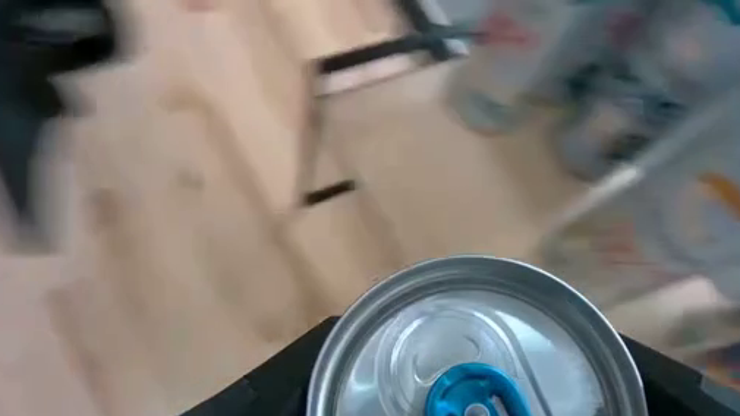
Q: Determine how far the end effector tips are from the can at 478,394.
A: 3.5 cm
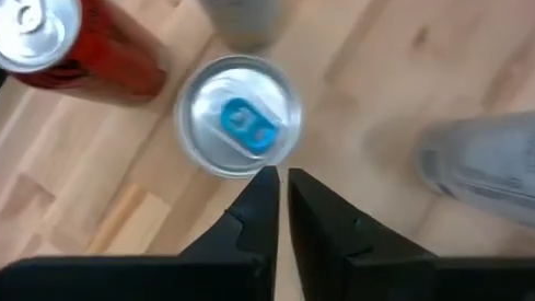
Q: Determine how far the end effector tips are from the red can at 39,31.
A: 14.0 cm
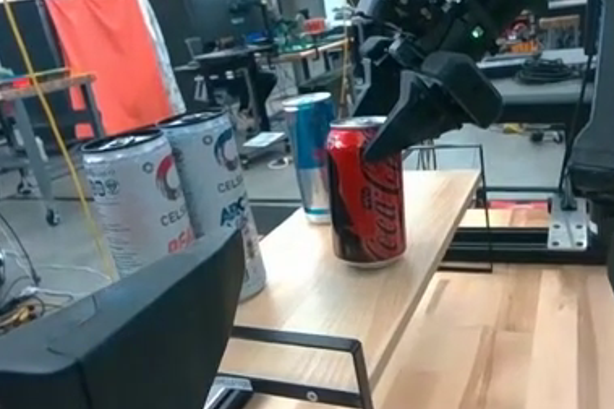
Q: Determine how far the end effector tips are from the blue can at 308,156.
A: 44.6 cm
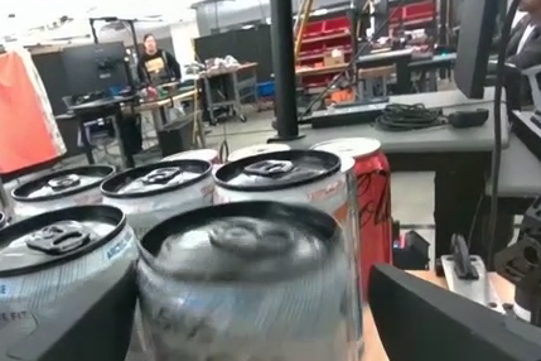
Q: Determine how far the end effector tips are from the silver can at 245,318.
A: 2.4 cm
